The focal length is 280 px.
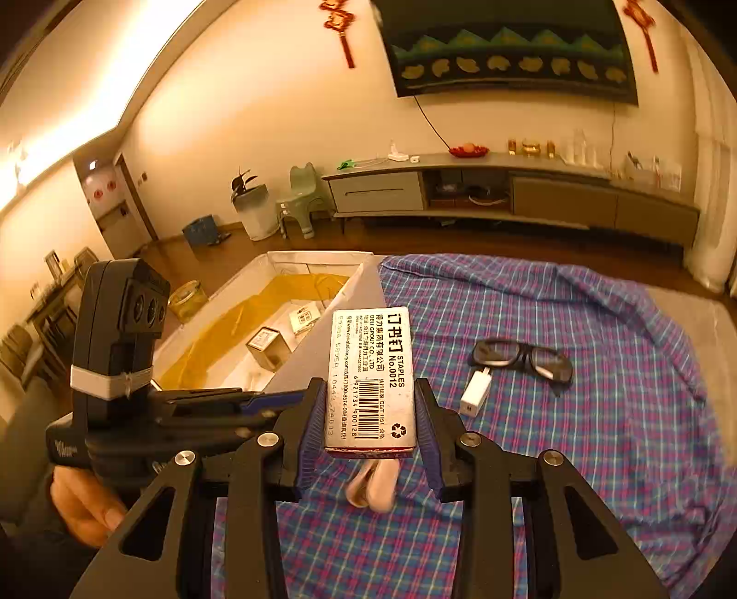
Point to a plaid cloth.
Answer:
(599, 438)

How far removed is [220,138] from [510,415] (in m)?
3.014

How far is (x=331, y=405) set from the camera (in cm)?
9.5

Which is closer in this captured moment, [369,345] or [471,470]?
[471,470]

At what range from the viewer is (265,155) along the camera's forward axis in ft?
6.796

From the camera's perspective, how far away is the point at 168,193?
3.046m

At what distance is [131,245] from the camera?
11.789 feet

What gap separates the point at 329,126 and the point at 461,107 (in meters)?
0.935

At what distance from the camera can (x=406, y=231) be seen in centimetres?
176.2

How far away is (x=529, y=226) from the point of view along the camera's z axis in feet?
4.714

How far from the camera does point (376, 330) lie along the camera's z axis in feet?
0.355

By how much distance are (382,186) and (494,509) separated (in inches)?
66.18

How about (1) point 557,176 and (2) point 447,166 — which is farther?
(2) point 447,166

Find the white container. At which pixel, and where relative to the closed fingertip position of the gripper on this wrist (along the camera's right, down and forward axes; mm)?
(318, 258), offset (-77, -119, 301)

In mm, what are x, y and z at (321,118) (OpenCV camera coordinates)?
(-327, -1387, 1668)

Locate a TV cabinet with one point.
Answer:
(507, 189)

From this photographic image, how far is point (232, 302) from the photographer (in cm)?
44.0

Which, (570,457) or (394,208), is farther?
(394,208)

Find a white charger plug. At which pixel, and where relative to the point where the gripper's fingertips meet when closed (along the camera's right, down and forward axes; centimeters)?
[477, 392], offset (11.9, 5.2, 15.6)

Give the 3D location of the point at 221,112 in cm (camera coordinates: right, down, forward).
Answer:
(-136.0, -185.9, 188.6)

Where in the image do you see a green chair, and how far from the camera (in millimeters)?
(302,198), 1938 millimeters

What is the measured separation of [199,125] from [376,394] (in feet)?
10.793
